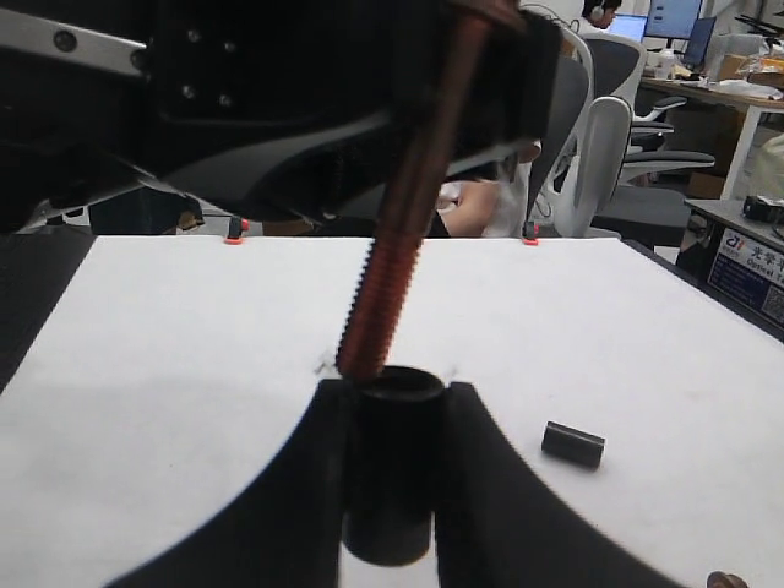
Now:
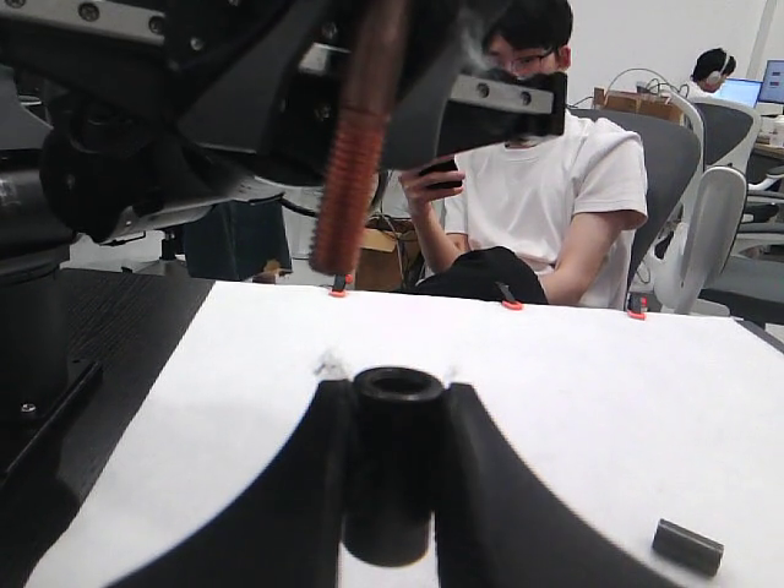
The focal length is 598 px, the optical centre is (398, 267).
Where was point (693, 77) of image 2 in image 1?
[583, 13]
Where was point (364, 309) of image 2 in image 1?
[264, 256]
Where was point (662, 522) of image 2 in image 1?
[549, 424]
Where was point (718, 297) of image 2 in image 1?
[609, 224]
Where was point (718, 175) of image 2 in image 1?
[605, 106]
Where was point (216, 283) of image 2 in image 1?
[98, 238]
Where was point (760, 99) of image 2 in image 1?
[646, 34]
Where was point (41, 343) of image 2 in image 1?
out of view
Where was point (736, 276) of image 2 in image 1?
[625, 203]
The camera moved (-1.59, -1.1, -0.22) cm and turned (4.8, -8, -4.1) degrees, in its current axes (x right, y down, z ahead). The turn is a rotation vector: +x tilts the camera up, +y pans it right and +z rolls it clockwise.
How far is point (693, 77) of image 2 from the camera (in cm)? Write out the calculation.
Match in image 1: (583, 13)
Lens distortion: small
With the camera's turn undone = (583, 13) rotated by (-4.8, 8, 4.1) degrees = (688, 75)
Shift in x = 688 - 693 = -5 px, too small to triangulate
Depth by eye: about 376.1 cm
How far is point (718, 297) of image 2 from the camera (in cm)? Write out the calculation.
Match in image 1: (609, 224)
Lens distortion: small
With the camera's turn undone = (609, 224) rotated by (-4.8, 8, 4.1) degrees = (709, 292)
Shift in x = 709 - 718 = -9 px, too small to triangulate
Depth by eye: about 188.1 cm
